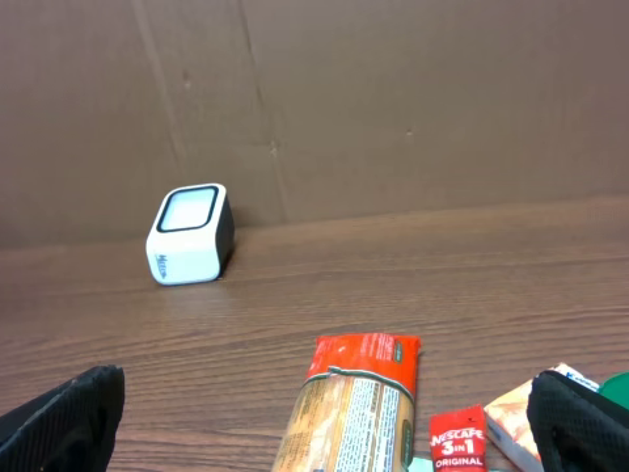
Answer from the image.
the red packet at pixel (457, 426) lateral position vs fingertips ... Right 76 millimetres.
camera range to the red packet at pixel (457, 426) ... 248 millimetres.
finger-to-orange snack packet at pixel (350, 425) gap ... 184 millimetres.
